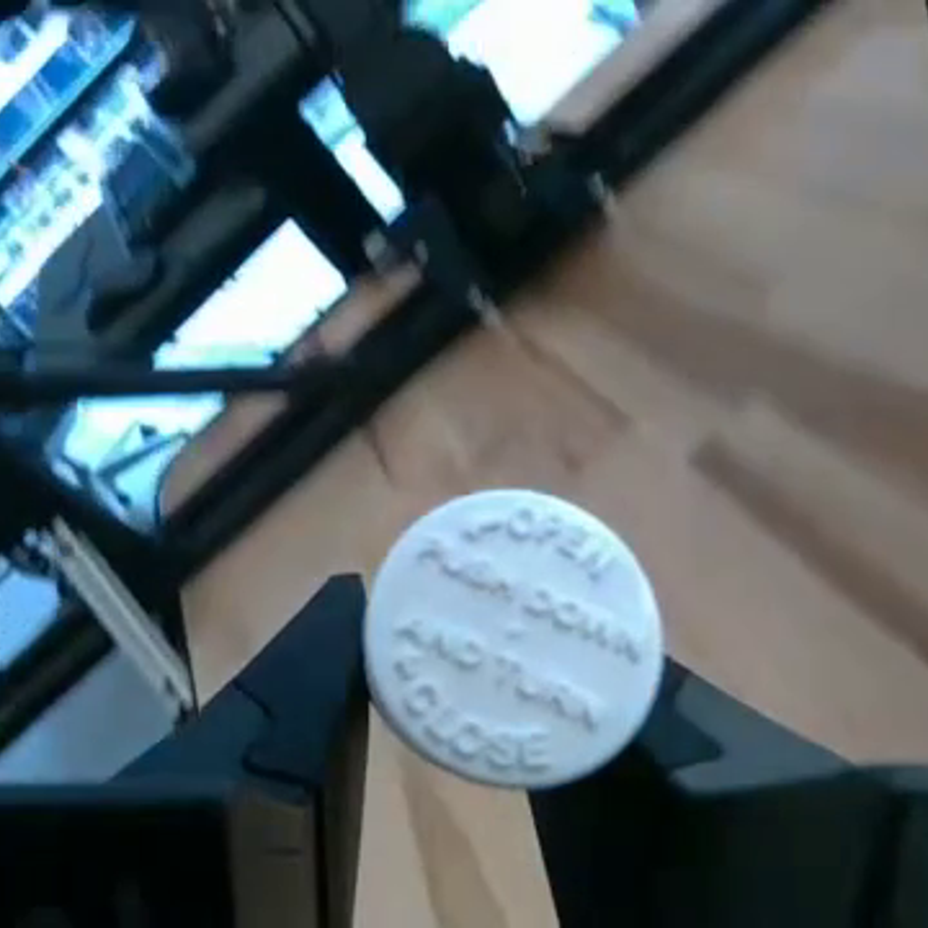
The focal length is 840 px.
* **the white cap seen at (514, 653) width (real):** 0.023 m
